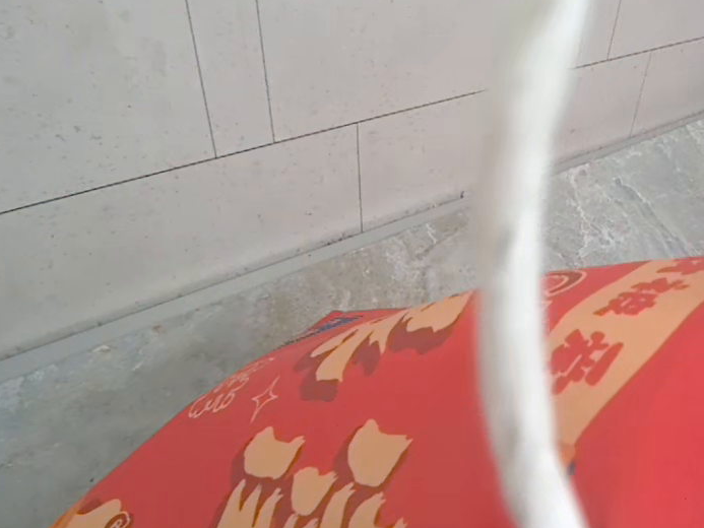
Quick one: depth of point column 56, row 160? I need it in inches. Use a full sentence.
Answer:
Point column 56, row 160 sits 17.5 in from the camera.
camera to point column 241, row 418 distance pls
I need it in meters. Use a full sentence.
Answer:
Looking through the camera, point column 241, row 418 is about 0.229 m away.
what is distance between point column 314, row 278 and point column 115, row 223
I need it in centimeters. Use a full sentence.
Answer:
The real-world distance between point column 314, row 278 and point column 115, row 223 is approximately 11.7 cm.
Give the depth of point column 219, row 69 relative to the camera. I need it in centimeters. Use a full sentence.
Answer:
From the viewpoint of this photo, point column 219, row 69 is 45.3 cm away.
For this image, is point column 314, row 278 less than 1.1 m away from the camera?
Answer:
Yes.
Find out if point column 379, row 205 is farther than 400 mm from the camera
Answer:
Yes.
